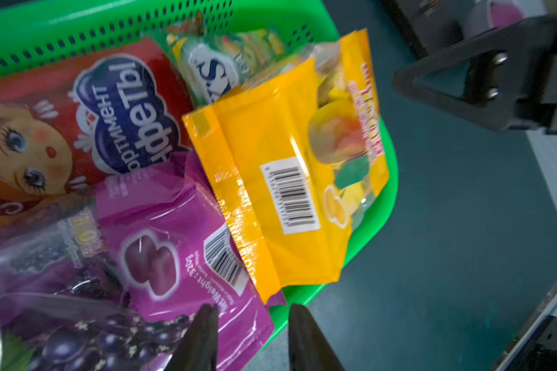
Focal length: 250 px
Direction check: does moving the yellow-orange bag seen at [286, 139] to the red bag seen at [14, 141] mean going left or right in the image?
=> left
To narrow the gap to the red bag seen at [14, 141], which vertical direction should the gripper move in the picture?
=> up
